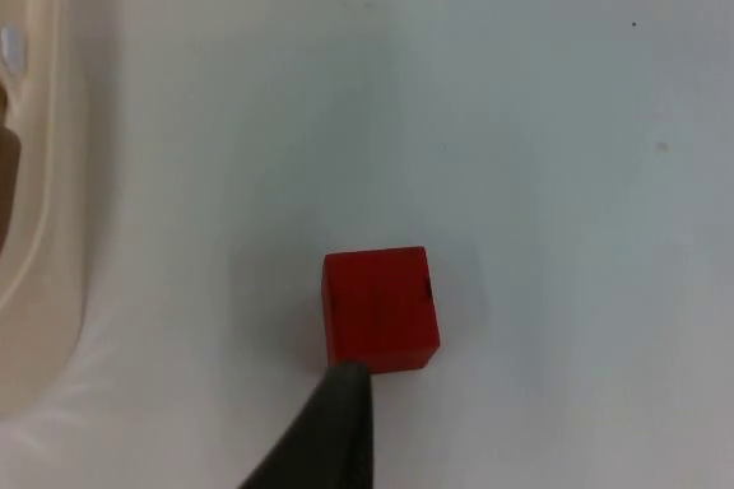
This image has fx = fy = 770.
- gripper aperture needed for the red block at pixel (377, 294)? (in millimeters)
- I'd estimate 51mm.
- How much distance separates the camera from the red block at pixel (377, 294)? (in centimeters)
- That's 35.7cm.
